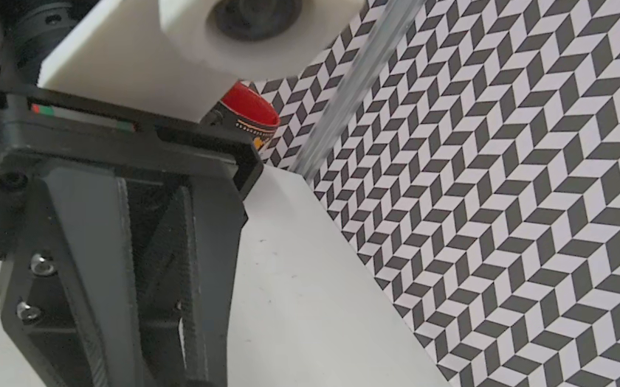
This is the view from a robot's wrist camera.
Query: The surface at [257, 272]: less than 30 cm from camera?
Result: Nope.
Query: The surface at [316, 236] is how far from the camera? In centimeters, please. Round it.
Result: About 74 cm.
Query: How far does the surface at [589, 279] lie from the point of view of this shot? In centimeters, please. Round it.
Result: About 57 cm.
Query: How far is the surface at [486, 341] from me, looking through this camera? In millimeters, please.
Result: About 612 mm.
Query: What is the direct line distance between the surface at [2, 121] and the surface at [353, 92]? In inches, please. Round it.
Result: About 28 in.
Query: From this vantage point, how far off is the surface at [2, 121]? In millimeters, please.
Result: About 113 mm.
